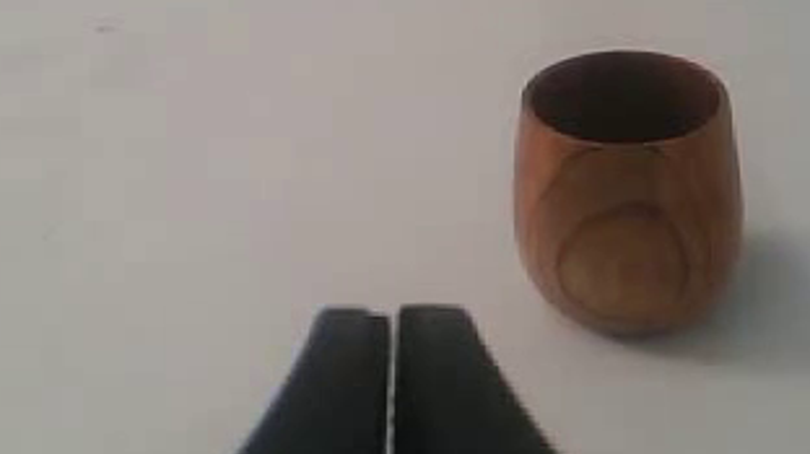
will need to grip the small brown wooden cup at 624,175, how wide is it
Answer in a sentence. I'd estimate 2.8 inches.
